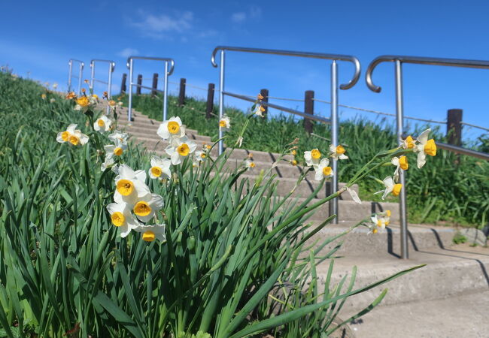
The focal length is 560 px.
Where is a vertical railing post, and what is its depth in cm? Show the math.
Pixel: (401, 171)
Opposite edges: (398, 60), (404, 258)
Size in pixels = sqrt((404 - 398)**2 + (258 - 60)**2) = 198 px
Actual size ~ 86.8 cm
Distance from the camera = focal length * actual size / size in pixels = 560 * 86.8 / 198 = 245.5 cm
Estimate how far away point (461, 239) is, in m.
2.820
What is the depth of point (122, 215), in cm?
124.0
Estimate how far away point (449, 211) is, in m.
3.144
